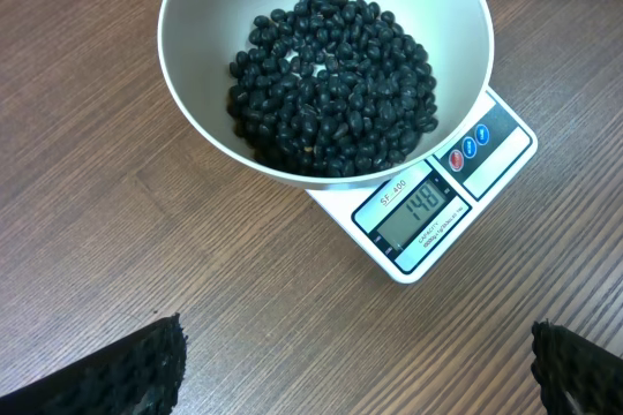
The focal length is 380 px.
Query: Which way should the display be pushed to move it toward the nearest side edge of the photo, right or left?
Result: Right
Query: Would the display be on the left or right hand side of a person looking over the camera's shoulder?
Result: Right
